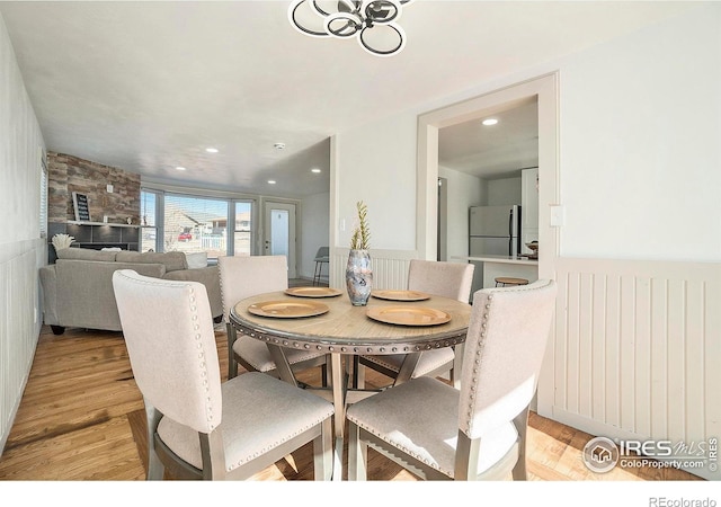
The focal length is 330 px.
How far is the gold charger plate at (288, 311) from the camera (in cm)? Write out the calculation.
Endpoints: (247, 310), (329, 310)
True size ≈ 34.6 cm
Size in the image = 329 - 247 = 82 px
Distance = focal length * true size / size in the image = 330 * 34.6 / 82 = 139.2 cm
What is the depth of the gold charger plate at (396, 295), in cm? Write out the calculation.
Endpoints: (370, 294), (430, 297)
True size ≈ 31.9 cm
Size in the image = sqrt((430 - 370)^2 + (297 - 294)^2) = 60 px
Distance = focal length * true size / size in the image = 330 * 31.9 / 60 = 175.4 cm
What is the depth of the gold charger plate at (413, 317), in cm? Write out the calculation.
Endpoints: (366, 315), (451, 317)
True size ≈ 33.5 cm
Size in the image = sqrt((451 - 366)^2 + (317 - 315)^2) = 85 px
Distance = focal length * true size / size in the image = 330 * 33.5 / 85 = 130.1 cm
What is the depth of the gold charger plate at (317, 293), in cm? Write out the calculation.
Endpoints: (284, 292), (342, 292)
True size ≈ 31.7 cm
Size in the image = 342 - 284 = 58 px
Distance = focal length * true size / size in the image = 330 * 31.7 / 58 = 180.4 cm
